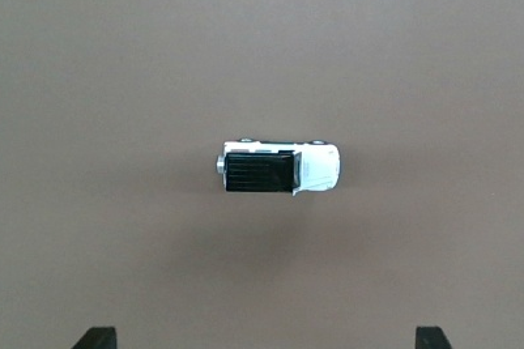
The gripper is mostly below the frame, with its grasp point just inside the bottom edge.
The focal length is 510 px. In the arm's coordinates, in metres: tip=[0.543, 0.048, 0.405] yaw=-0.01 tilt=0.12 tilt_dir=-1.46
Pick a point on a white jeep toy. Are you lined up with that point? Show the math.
White jeep toy: at (250, 165)
Where the gripper would land: (285, 126)
Gap right in the image ≈ -0.036 m
Gap up in the image ≈ -0.030 m
Image right, in the arm's axes = (cos(yaw), sin(yaw)) = (cos(-0.01), sin(-0.01)) = (1.000, -0.010)
Image up, in the arm's axes = (-sin(yaw), cos(yaw)) = (0.010, 1.000)
Move = gap right × image right + gap up × image up = -0.036 × (1.000, -0.010) + (-0.030) × (0.010, 1.000) = (-0.036, -0.030) m
Goal = tip + move = (0.543, 0.048) + (-0.036, -0.030) = (0.507, 0.018) m
Distance to move = √((-0.036)² + (-0.030)²) = 0.047 m
Lined up (within 0.02 m)? 0.047 ≥ 0.02, so no
